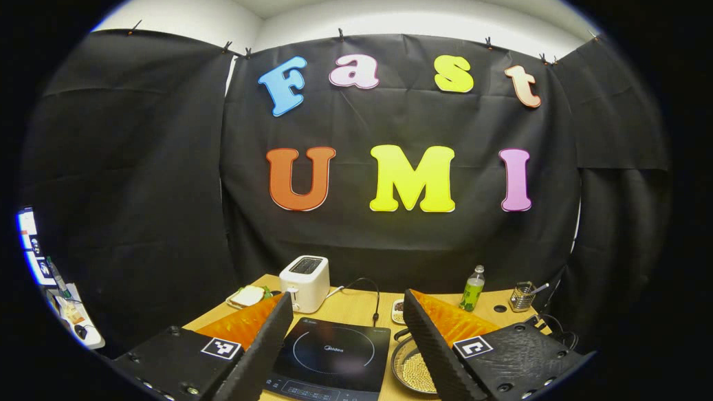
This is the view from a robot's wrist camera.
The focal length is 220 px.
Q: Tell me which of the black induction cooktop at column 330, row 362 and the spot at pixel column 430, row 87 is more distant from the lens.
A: The spot at pixel column 430, row 87.
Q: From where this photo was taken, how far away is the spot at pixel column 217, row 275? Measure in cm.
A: Approximately 83.1 centimetres.
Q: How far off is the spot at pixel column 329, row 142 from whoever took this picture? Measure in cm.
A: Approximately 88.0 centimetres.
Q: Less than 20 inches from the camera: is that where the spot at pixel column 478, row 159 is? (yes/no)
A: No.
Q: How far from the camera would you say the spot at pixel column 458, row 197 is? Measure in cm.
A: Approximately 80.8 centimetres.
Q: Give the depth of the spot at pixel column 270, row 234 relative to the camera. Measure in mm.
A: Approximately 913 millimetres.
